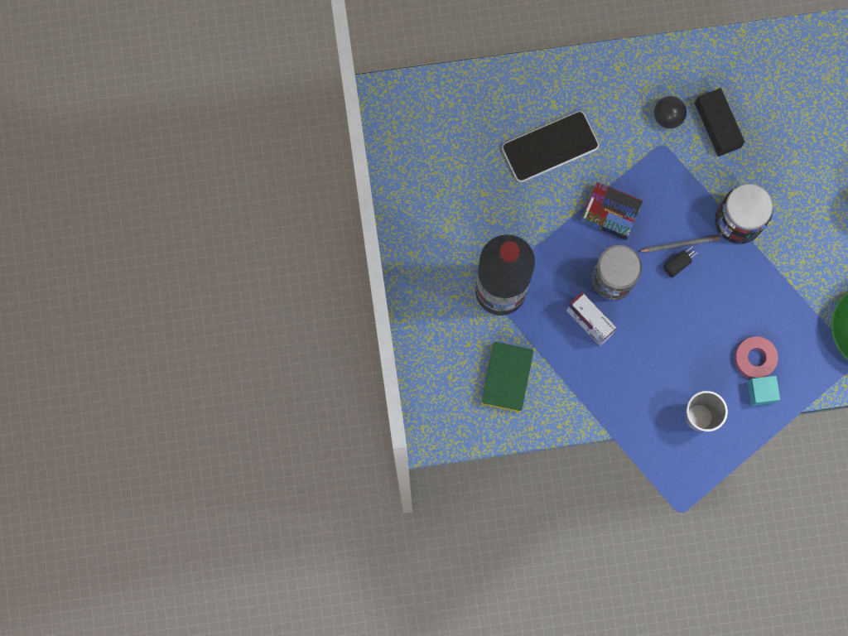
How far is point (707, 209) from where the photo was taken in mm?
3010

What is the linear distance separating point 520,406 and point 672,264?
0.35 metres

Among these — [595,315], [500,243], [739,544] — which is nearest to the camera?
[500,243]

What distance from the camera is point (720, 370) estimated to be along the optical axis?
2959 mm

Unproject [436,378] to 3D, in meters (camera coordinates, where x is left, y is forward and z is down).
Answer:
(-0.022, 2.958, 0.102)

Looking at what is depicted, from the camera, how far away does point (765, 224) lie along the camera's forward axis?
291.4cm

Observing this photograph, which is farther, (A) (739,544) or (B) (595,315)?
(A) (739,544)

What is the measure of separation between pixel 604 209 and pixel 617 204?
0.082 feet

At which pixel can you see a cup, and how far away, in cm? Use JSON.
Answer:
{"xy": [705, 411], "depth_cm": 294.2}

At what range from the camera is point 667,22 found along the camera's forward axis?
4026 millimetres

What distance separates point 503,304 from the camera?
2.88 meters

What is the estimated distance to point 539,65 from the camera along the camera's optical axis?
3.06 meters

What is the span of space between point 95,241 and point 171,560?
0.74 metres

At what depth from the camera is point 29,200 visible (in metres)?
3.95

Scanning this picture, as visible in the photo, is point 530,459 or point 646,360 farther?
point 530,459

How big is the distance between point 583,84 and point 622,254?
0.35 m

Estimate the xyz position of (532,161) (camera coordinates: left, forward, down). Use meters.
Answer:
(-0.189, 3.018, -0.272)

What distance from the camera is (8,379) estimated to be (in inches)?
152.55

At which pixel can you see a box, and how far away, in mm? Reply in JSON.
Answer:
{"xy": [719, 122], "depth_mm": 2998}
